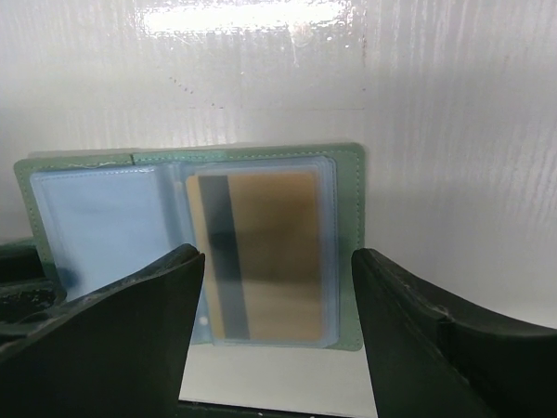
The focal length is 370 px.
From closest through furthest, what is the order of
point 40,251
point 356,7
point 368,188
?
point 356,7 → point 368,188 → point 40,251

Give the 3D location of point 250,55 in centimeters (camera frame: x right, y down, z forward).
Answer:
(-1.1, -6.0, 14.2)

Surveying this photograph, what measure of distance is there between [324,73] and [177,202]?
8.2cm

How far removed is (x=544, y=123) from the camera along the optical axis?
140mm

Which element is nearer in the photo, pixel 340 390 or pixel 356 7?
pixel 356 7

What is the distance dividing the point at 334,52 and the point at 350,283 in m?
0.101

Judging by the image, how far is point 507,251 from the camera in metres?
0.160

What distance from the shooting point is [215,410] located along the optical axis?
216mm

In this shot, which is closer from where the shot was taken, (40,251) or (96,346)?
(96,346)

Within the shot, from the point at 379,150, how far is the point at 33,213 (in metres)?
0.162

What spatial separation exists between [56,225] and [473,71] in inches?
7.54

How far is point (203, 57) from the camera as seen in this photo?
0.474ft

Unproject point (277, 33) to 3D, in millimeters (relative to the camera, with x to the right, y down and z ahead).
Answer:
(0, -66, 139)

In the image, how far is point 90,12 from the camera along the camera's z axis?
0.143 meters

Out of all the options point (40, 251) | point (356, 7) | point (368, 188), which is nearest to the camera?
point (356, 7)

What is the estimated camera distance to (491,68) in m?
0.135

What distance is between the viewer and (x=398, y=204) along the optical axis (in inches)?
6.19

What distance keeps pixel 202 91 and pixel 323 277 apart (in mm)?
97

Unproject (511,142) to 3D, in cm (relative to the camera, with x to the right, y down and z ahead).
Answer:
(9.3, -2.6, 14.4)

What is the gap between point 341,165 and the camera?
15.3 centimetres

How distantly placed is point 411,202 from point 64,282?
0.170m

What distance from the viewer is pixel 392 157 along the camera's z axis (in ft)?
0.493
